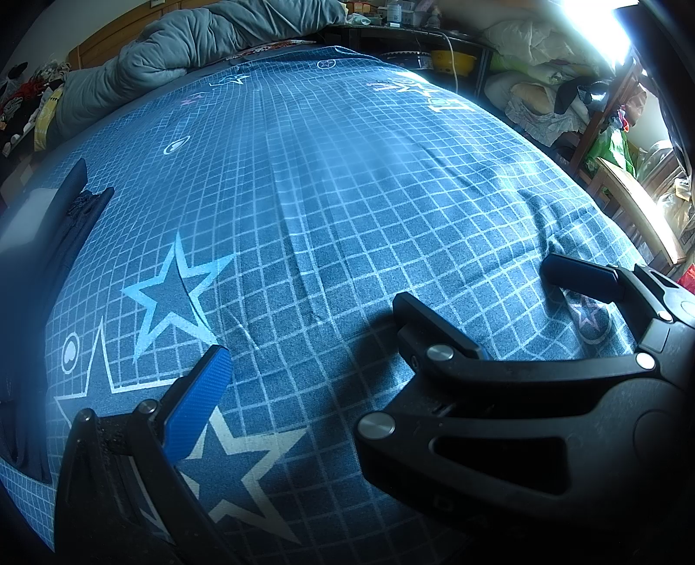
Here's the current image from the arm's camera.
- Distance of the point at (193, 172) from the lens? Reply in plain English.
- Roughly 24.0 cm.
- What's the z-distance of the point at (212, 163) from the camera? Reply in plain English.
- 24.3 cm.
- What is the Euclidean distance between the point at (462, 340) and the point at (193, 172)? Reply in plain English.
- Looks like 29.0 cm.
